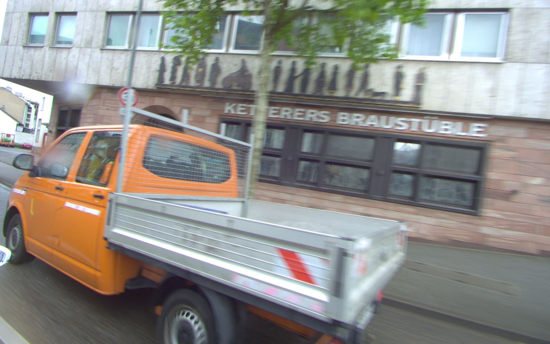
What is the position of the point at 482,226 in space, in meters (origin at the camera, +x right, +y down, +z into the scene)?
(6.30, 1.37, 8.65)

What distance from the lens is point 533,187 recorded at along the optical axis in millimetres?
8366

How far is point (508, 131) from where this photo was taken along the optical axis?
8582 millimetres

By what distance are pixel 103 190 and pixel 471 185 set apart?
1015 centimetres

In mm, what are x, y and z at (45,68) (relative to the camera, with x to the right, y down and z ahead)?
(-10774, -4970, 13193)

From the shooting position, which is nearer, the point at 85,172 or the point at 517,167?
the point at 85,172

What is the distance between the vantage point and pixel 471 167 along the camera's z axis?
9.13 meters

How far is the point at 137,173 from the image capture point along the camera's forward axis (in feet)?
8.41

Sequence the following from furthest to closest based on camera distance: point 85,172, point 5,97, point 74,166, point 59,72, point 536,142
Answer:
point 5,97, point 59,72, point 536,142, point 74,166, point 85,172

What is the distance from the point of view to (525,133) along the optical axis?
333 inches

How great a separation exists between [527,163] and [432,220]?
3073 millimetres

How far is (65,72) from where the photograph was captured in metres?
12.9

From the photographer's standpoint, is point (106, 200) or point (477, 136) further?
point (477, 136)

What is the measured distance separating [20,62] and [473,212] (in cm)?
2008

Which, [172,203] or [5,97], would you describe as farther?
[5,97]

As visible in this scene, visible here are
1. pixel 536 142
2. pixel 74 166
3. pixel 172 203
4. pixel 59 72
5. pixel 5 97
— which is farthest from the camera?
pixel 5 97

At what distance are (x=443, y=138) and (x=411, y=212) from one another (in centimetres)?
250

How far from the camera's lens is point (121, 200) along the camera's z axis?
8.39 feet

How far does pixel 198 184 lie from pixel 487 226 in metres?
9.28

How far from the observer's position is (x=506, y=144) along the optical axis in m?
8.59

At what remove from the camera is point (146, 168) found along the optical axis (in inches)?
94.4

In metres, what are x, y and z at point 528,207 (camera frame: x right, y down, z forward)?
(7.45, 0.79, 8.36)

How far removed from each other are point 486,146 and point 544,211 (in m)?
2.34
